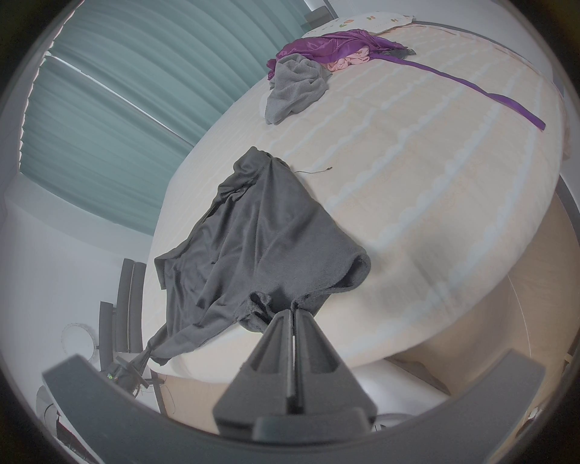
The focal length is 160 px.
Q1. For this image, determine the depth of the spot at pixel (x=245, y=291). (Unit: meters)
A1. 0.209 m

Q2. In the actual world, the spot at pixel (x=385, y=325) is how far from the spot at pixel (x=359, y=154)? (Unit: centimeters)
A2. 21.5 cm

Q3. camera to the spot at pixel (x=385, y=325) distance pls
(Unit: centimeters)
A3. 12.4 cm

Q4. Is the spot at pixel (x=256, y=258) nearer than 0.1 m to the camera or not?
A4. No

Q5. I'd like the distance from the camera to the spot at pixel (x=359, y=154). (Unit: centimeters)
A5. 19.9 cm

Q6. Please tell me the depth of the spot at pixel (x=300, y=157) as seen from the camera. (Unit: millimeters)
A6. 263 mm

